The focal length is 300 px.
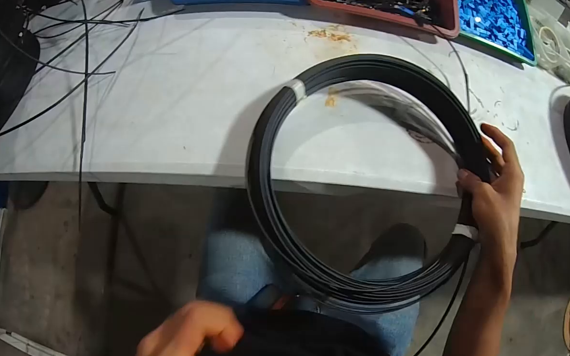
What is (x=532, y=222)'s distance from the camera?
3.500ft

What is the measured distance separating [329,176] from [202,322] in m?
0.216

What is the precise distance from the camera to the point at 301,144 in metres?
0.348

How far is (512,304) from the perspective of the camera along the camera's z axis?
0.937 metres

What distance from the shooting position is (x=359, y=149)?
34.8 centimetres

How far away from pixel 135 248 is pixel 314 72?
3.018 feet

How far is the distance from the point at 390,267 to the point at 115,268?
38.81 inches

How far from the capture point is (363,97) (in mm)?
377

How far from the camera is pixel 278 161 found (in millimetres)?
341

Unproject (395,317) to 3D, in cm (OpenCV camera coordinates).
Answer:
(17.9, 22.1, 41.7)

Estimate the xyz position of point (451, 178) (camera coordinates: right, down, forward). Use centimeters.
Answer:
(21.3, -0.6, 33.9)

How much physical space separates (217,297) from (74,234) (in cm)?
95.4

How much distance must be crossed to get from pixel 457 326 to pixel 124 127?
0.492 m

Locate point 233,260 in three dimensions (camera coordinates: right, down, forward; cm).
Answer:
(-8.2, 12.9, 45.1)

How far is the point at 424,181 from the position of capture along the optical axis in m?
0.336

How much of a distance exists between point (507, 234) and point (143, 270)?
3.417 feet

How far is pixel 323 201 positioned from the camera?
3.526ft

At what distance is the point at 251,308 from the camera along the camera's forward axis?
1.366 ft
